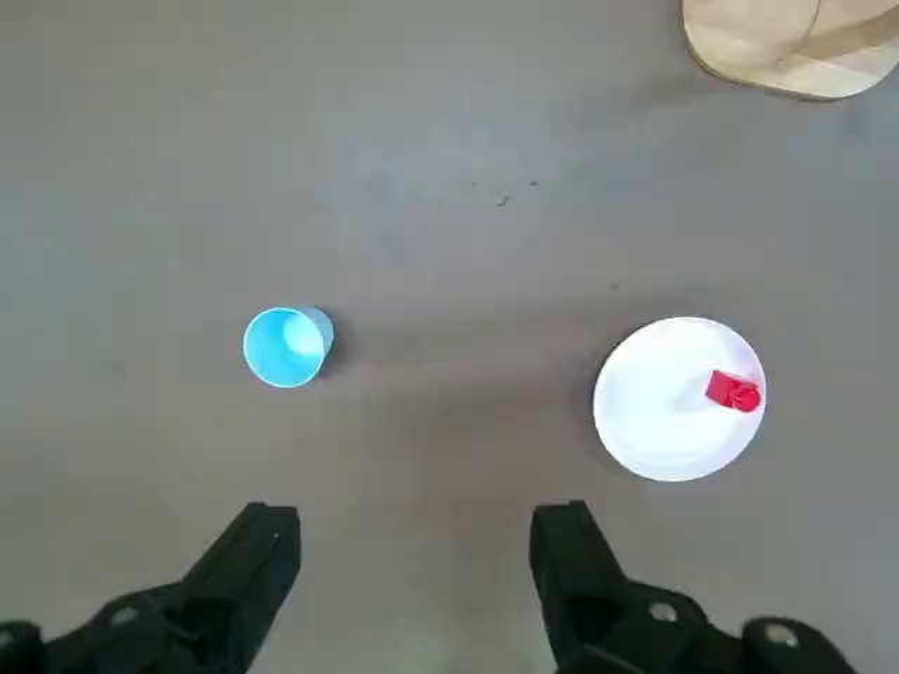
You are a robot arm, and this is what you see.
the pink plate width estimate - 18.1 cm.
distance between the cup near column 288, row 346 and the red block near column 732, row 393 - 46.8 cm.
